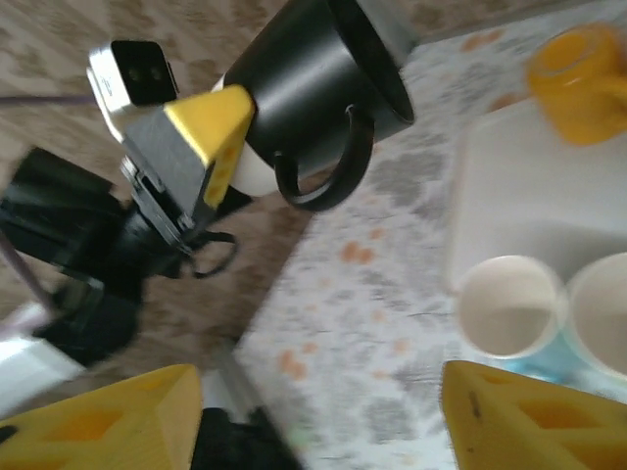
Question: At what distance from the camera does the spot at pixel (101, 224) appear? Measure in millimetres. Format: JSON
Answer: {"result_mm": 281}

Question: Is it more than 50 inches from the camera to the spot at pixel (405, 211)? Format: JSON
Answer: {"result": false}

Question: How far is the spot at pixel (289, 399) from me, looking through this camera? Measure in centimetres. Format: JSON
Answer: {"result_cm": 56.4}

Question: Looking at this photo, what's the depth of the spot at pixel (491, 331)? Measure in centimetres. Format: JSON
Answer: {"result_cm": 33.9}

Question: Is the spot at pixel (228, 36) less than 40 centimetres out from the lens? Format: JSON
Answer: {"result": false}

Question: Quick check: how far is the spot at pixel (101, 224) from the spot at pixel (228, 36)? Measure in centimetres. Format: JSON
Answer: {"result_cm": 50.7}

